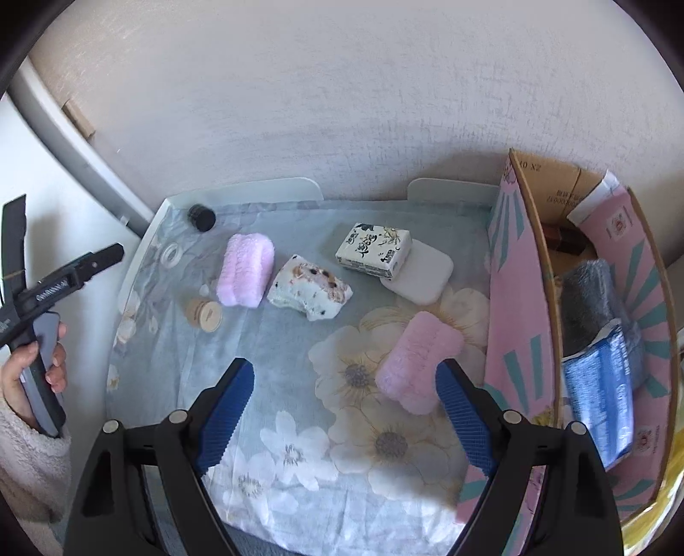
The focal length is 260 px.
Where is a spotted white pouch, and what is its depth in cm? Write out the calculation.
Pixel: (312, 288)
Edges: (276, 274), (340, 309)
Size in pixels = √((340 − 276)² + (309 − 274)²) = 73 px
Actual size ≈ 6.8 cm
Depth = focal length × actual size ÷ size in pixels = 260 × 6.8 ÷ 73 = 24.2 cm
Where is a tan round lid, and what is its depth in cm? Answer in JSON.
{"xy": [205, 316], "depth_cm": 24.6}
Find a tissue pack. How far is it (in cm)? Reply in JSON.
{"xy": [373, 250], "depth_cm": 23.1}
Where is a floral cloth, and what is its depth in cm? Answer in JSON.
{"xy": [299, 342], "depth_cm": 24.1}
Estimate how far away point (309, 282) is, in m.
0.228
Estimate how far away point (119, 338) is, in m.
0.282
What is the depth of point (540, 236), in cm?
13.0
